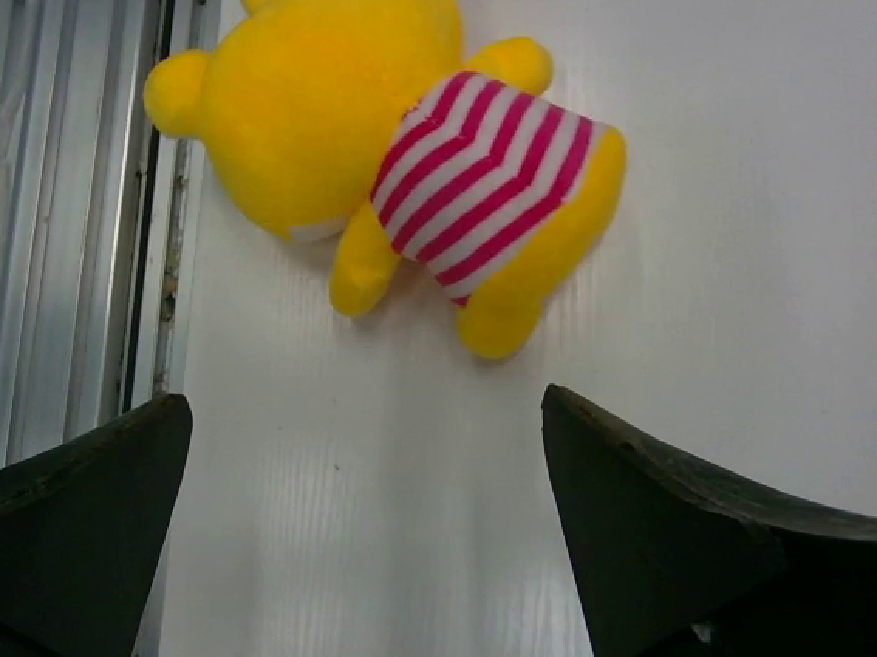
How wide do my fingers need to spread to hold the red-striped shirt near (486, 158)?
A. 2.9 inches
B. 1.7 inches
A
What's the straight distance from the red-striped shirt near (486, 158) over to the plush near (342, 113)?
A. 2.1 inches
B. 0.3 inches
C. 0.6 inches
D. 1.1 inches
A
